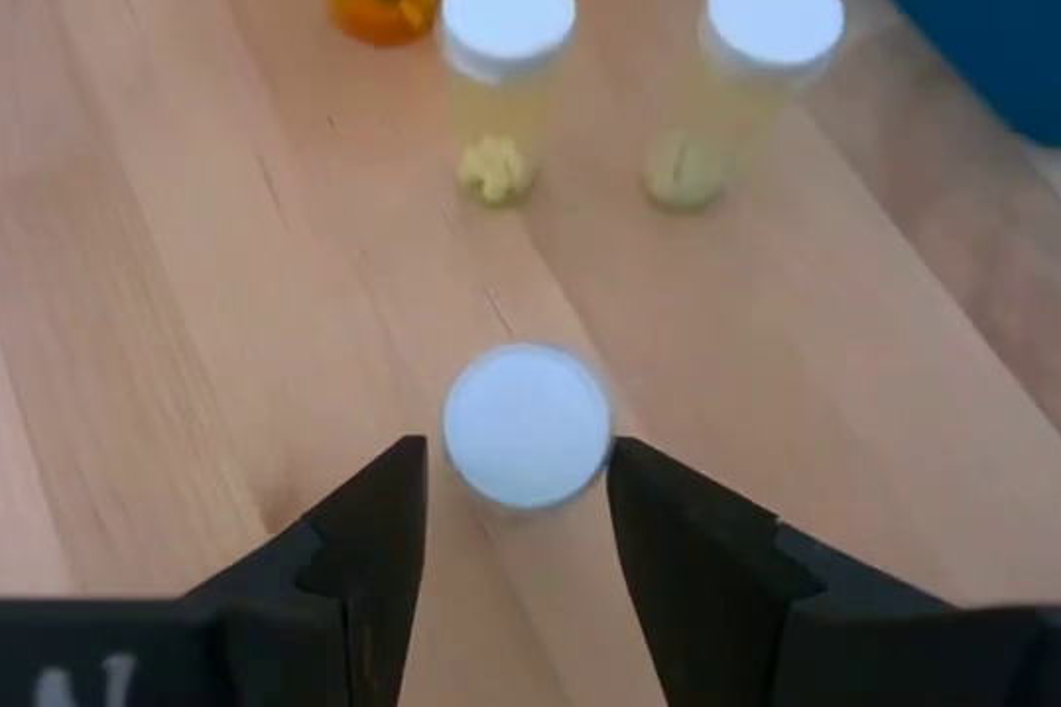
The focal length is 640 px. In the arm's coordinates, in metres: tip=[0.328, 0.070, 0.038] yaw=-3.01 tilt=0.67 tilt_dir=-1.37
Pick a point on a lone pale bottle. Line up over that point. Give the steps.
Lone pale bottle: at (524, 426)
Where the gripper would land: (529, 462)
Error right in the picture ≈ -0.001 m
Error up in the picture ≈ 0.004 m
Picture right, in the arm's axes = (cos(yaw), sin(yaw)) = (cos(-3.01), sin(-3.01)) = (-0.991, -0.131)
Picture up, in the arm's axes = (-sin(yaw), cos(yaw)) = (0.131, -0.991)
Move = error right × picture right + error up × picture up = -0.001 × (-0.991, -0.131) + 0.004 × (0.131, -0.991) = (0.002, -0.004) m
New position = tip + move = (0.328, 0.070) + (0.002, -0.004) = (0.330, 0.066) m
Distance to move = √(0.002² + (-0.004)²) = 0.004 m
Lined up to begin with (within 0.02 m)? 0.004 < 0.02, so yes
